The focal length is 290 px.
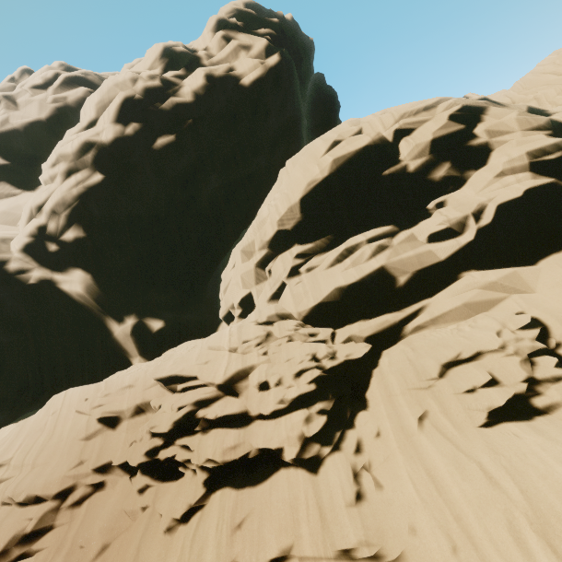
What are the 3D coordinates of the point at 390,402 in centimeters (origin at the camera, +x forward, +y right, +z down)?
(983, 366, 407)

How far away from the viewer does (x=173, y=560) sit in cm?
747

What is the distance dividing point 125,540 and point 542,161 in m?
20.9

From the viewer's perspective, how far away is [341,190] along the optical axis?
1484cm

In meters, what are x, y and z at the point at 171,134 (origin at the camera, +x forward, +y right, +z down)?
(26.44, -9.71, -13.04)

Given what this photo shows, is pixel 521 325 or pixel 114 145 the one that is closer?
pixel 521 325

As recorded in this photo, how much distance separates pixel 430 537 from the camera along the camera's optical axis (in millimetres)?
6223

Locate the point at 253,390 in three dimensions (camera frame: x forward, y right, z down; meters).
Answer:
(10.72, -1.00, 4.00)

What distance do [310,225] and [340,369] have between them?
7.38 m

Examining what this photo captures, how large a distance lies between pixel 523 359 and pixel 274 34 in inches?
1625

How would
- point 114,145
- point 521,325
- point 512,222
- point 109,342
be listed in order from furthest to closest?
1. point 114,145
2. point 109,342
3. point 512,222
4. point 521,325

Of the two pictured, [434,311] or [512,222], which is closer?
[434,311]

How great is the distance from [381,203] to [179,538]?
15152 mm

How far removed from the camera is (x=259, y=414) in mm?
9864

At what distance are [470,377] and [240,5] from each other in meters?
48.8

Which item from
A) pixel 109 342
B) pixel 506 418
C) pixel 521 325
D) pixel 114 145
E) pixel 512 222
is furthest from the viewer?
pixel 114 145

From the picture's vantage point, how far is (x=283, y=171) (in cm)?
2082

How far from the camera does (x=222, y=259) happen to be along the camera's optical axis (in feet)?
92.4

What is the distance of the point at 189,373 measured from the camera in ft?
37.6

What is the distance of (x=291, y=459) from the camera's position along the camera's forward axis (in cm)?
828

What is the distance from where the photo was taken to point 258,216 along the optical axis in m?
17.1

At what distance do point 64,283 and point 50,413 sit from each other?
460 inches

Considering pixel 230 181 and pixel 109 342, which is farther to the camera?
pixel 230 181
